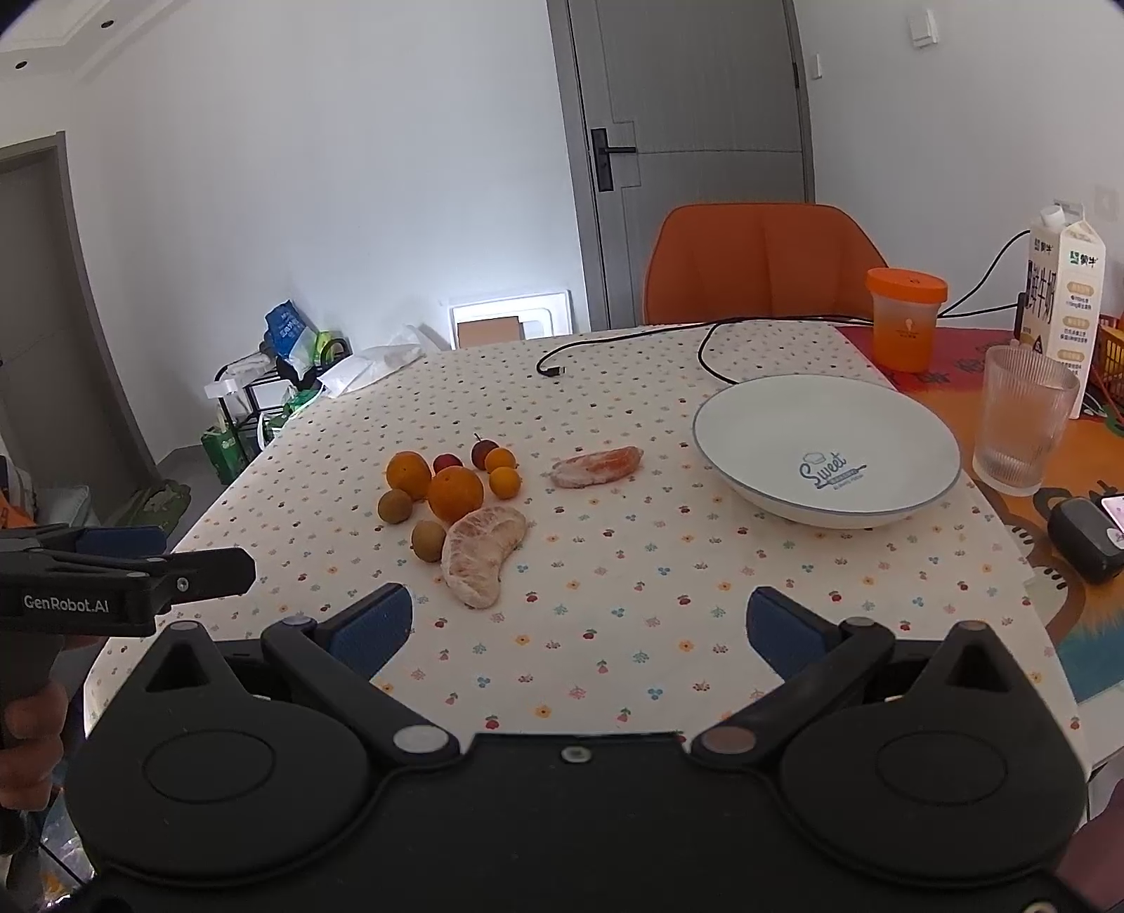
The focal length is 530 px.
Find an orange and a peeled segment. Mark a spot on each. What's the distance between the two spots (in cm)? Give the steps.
Orange: pixel (454, 489), depth: about 35.6 cm
Peeled segment: pixel (482, 540), depth: about 33.0 cm
Offset across the image: about 3.9 cm
Depth offset = 35.6 - 33.0 = 2.6 cm
Total distance = sqrt(offset across the image^2 + depth offset^2) = sqrt(3.9^2 + 2.6^2) = 4.7 cm
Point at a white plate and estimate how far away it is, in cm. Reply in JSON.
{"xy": [821, 451], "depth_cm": 37.8}
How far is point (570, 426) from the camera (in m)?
0.48
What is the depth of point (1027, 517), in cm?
27.9
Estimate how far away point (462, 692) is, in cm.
24.5
